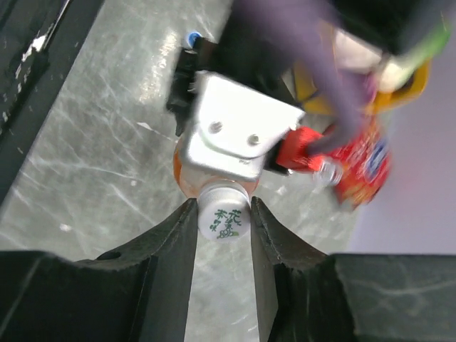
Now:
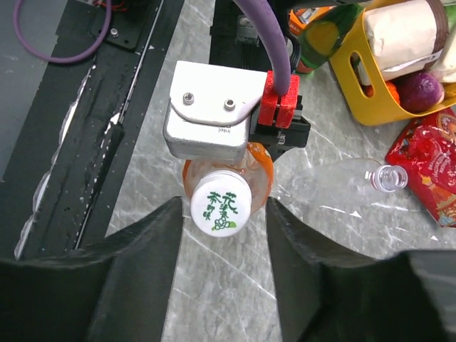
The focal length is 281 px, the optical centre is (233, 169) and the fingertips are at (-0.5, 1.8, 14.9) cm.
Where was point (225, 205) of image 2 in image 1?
[230, 219]
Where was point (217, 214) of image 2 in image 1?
[223, 227]
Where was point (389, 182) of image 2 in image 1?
[326, 177]
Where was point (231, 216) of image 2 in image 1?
[235, 227]
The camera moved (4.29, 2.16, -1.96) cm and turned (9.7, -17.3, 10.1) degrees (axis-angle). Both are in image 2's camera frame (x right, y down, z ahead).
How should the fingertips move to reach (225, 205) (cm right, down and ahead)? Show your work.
Match in image 1: (230, 219)
Lens distortion: small
Corrected for the turn = (230, 219) rotated by (-9.7, 17.3, -10.1) degrees = (333, 266)
Parallax in x = 333 - 225 = 108 px
Pixels from centre = 333 - 233 = 100 px
Depth = (focal length * move right - pixels from centre * move ahead) / parallax = (281 * 4.29 - 100 * (-1.96)) / 108 = (1205.49 - (-196)) / 108 = 1401.49 / 108 = 13.0 cm
Right of the camera = (x - centre x) * depth / focal length = (225 - 233) * 13.0 / 281 = -0.4 cm
Down from the camera = (y - centre y) * depth / focal length = (205 - 169) * 13.0 / 281 = 1.7 cm
Offset = (right, down, depth) - fingertips = (-0.4, 1.7, 13.0) - (-0.5, 1.8, 14.9) = (0.1, -0.1, -1.9) cm
Between the fingers? maybe
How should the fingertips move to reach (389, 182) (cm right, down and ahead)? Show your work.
Match in image 1: (326, 177)
Lens distortion: small
Corrected for the turn = (326, 177) rotated by (-9.7, 17.3, -10.1) degrees = (441, 203)
Parallax in x = 441 - 389 = 52 px
Pixels from centre = 441 - 233 = 208 px
Depth = (focal length * move right - pixels from centre * move ahead) / parallax = (281 * 4.29 - 208 * (-1.96)) / 52 = (1205.49 - (-407.68)) / 52 = 1613.17 / 52 = 31.0 cm
Right of the camera ~ 17.4 cm
Down from the camera ~ 1.4 cm
Offset = (right, down, depth) - fingertips = (17.4, 1.4, 31.0) - (-0.5, 1.8, 14.9) = (17.9, -0.4, 16.1) cm
Between the fingers? no
